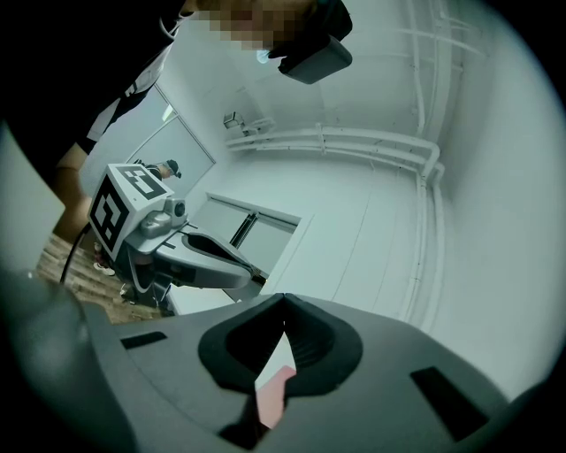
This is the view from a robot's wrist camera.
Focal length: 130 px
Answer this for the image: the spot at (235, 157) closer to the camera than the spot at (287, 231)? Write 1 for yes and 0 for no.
0

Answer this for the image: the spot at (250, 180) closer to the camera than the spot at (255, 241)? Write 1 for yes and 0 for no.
0

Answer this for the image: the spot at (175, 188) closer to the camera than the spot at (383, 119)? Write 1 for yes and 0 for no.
0

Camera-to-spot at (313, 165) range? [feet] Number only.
5.7

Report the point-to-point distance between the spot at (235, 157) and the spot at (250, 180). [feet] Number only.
3.4

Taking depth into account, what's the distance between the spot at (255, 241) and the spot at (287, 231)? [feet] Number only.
1.4

